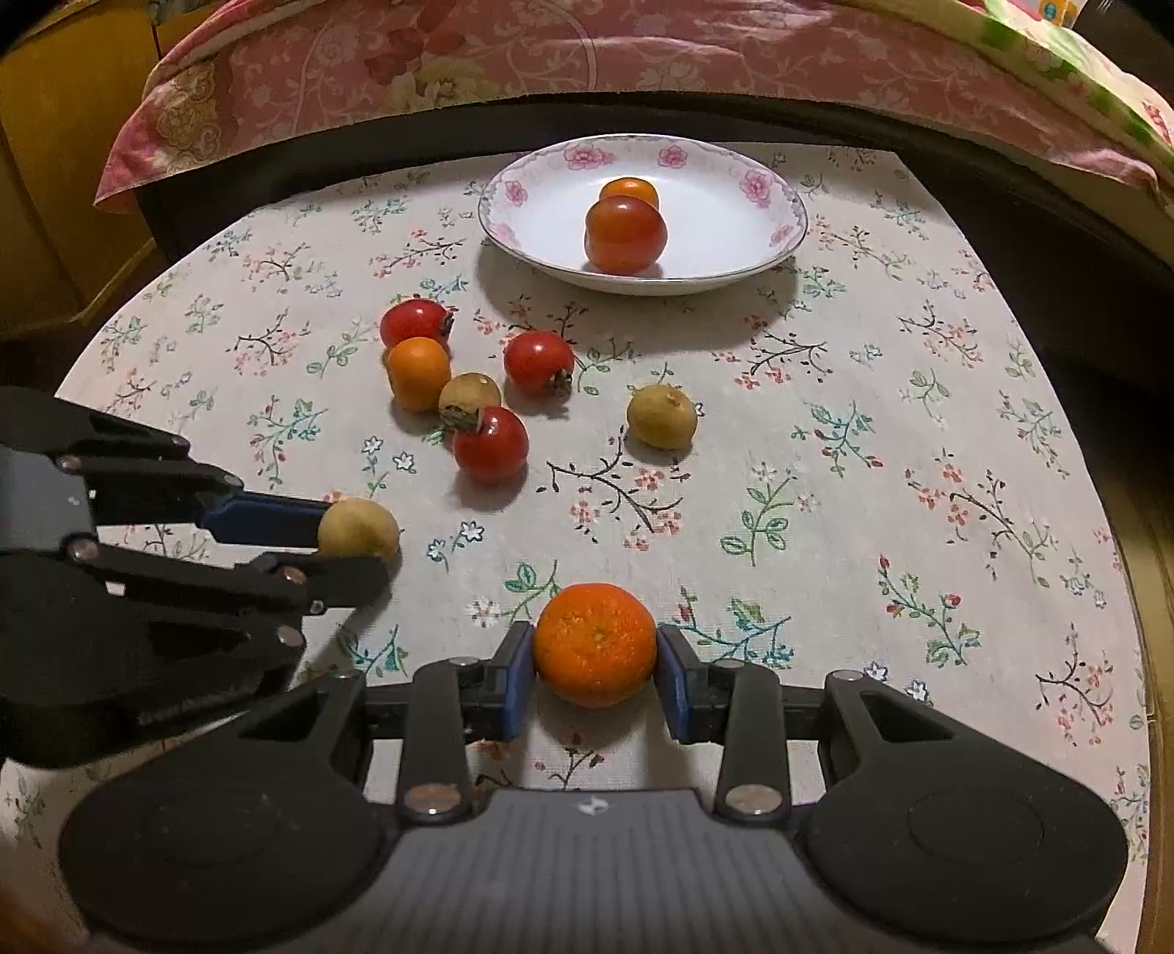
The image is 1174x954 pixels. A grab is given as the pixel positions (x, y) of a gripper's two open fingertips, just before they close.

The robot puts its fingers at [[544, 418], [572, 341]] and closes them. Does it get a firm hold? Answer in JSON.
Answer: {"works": true}

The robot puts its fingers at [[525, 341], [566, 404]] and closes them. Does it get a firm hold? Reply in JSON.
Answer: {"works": true}

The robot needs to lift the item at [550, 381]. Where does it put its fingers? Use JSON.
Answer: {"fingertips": [[487, 363], [598, 374]]}

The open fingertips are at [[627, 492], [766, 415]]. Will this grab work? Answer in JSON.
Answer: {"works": false, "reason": "slips"}

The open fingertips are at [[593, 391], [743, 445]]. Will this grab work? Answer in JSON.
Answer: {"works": true}

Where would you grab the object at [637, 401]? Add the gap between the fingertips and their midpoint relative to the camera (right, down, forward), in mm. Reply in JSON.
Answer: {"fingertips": [[586, 465], [727, 393]], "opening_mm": 70, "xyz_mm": [27, -34, 215]}

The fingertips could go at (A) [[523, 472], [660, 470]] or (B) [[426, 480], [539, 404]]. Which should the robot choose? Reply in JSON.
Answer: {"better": "B", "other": "finger_hits_object"}

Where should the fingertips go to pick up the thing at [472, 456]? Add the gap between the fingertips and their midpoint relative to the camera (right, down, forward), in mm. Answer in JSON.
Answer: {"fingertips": [[368, 398], [559, 423]], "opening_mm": 89, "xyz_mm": [-56, -42, 221]}

